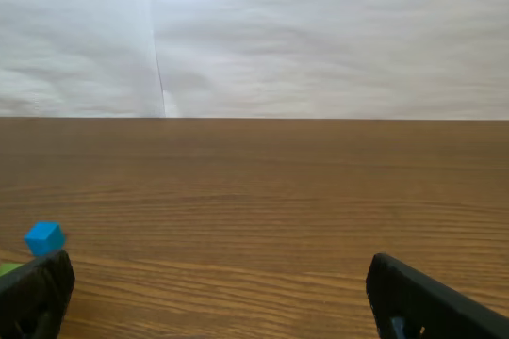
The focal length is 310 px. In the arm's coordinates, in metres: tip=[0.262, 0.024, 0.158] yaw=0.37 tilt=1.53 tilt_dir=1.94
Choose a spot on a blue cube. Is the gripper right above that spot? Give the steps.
Blue cube: at (44, 237)
Going straight down, the gripper lands: below the image
Error right in the image ≈ -0.199 m
Error up in the image ≈ 0.175 m
Image right, in the arm's axes = (cos(yaw), sin(yaw)) = (cos(0.37), sin(0.37)) = (0.932, 0.362)
Image up, in the arm's axes = (-sin(yaw), cos(yaw)) = (-0.362, 0.932)
Move = error right · image right + error up · image up = -0.199 · (0.932, 0.362) + 0.175 · (-0.362, 0.932) = (-0.249, 0.091) m
Target = tip + move = (0.262, 0.024) + (-0.249, 0.091) = (0.013, 0.115) m
Distance to move = √((-0.249)² + 0.091²) = 0.265 m
Lined up (within 0.02 m)? 0.265 ≥ 0.02, so no
